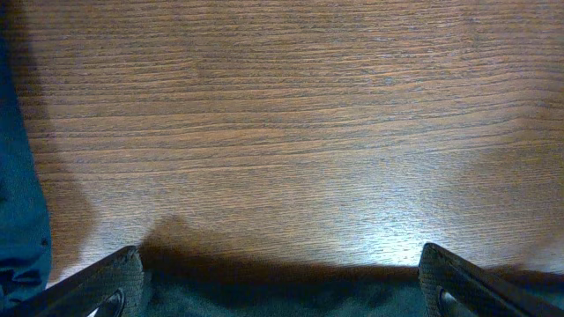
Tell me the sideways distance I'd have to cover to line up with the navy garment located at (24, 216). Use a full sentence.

Measured sideways from the fingers, the position of the navy garment located at (24, 216) is 0.133 m left.

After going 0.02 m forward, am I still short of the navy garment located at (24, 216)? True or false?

True.

